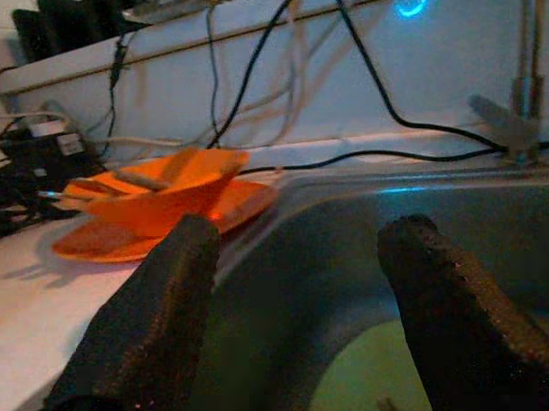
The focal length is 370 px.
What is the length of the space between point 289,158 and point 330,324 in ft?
0.79

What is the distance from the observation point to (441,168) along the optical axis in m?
0.42

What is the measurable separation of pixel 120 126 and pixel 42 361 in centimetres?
50.7

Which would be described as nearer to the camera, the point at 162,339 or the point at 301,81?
the point at 162,339

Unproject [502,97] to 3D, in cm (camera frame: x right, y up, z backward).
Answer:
(25.2, 11.9, -39.3)

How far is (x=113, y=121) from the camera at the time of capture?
0.65 meters

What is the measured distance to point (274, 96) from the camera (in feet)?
1.65

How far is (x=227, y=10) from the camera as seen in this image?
47.3 centimetres

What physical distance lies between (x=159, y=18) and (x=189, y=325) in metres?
0.53

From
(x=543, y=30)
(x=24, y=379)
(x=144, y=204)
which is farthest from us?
(x=543, y=30)

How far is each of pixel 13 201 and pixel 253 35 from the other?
17.90 inches

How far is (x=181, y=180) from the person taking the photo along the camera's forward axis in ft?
1.48

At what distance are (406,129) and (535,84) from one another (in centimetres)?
14.0

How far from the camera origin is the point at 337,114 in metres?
0.49

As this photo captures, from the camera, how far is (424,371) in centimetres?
8.1

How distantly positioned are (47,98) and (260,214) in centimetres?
58.3

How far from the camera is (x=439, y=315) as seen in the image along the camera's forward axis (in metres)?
0.07

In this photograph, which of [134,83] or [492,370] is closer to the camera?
[492,370]

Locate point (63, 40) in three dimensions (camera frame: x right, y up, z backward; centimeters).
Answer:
(-39.4, 31.0, -67.5)

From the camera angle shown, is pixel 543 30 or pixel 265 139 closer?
pixel 543 30

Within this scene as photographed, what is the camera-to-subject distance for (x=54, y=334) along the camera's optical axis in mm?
238

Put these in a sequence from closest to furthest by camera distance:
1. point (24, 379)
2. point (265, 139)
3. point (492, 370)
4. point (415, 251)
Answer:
point (492, 370) < point (415, 251) < point (24, 379) < point (265, 139)

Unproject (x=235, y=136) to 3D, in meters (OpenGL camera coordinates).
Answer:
(-0.060, 0.107, -0.558)
